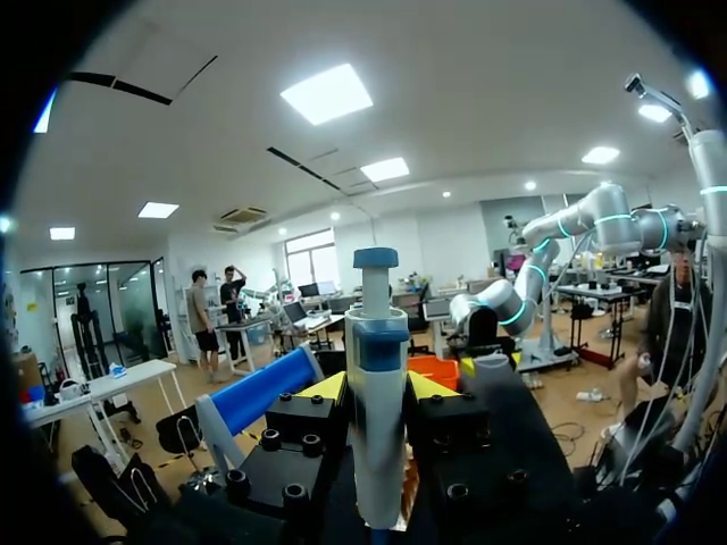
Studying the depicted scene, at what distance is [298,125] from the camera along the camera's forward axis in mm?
1839

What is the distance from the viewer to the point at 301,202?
4075 mm

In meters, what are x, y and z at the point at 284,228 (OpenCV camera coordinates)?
(-2.043, -1.250, 5.071)

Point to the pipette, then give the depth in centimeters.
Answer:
(375, 386), 8.2 centimeters

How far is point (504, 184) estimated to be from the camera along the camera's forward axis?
12.784 ft

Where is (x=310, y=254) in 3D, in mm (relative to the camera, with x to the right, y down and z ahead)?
(-1606, -730, 5830)

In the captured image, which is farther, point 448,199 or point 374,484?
point 448,199

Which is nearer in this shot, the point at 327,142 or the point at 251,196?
the point at 327,142

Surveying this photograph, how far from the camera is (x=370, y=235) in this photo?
5.585 metres

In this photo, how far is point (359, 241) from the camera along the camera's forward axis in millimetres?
5662

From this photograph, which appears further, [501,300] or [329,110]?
[329,110]

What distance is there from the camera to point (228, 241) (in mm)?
4815

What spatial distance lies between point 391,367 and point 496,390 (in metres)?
0.727

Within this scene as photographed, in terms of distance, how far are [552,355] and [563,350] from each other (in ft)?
0.506

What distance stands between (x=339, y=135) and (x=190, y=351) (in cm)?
449.6

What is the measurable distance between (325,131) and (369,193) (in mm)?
2053

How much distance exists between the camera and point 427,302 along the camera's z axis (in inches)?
99.61

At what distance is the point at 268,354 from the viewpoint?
3.937 m
